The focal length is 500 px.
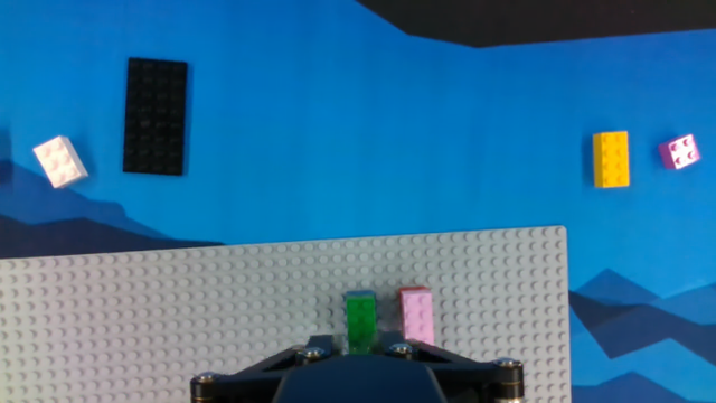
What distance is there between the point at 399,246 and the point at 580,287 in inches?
4.55

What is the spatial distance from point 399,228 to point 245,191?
94 millimetres

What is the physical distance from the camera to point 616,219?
1.027ft

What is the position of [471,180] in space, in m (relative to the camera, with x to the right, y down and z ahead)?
(0.066, -0.017, 0.305)

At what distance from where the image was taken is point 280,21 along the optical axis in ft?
0.95

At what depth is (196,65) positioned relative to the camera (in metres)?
0.29

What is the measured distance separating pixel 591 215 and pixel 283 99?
19.9cm

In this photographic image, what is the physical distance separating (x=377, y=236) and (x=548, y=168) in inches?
4.42

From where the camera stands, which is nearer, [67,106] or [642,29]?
[67,106]

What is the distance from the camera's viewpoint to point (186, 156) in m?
0.29

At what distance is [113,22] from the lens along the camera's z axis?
28.4 cm

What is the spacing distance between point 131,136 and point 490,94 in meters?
0.21

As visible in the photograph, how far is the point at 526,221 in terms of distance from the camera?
0.31 metres

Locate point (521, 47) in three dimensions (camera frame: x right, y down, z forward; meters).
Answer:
(0.095, -0.096, 0.303)

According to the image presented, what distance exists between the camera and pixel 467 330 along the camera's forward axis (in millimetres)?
307

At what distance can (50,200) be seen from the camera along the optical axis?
0.29 meters

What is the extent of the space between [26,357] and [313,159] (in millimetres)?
201

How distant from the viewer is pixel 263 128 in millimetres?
294

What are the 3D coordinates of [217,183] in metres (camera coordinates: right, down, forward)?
(-0.084, -0.015, 0.293)
